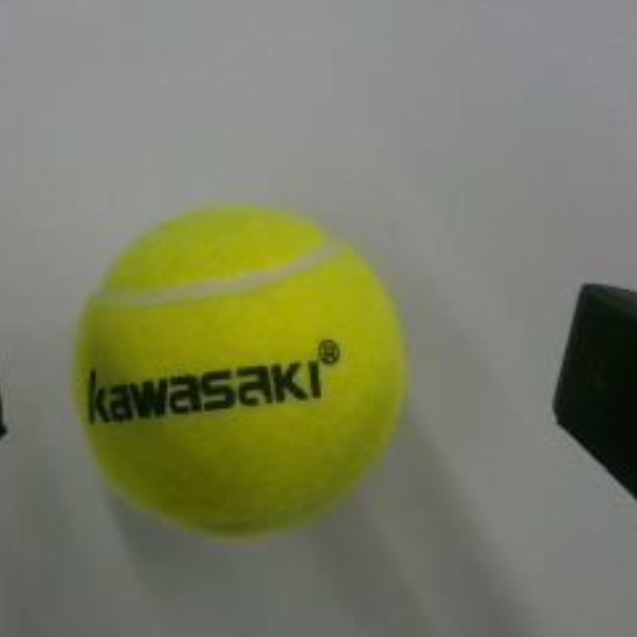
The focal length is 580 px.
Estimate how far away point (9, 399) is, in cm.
15.8
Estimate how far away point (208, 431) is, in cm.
9.0
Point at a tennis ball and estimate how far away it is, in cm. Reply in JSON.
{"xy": [237, 356], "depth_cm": 9.0}
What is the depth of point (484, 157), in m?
0.169
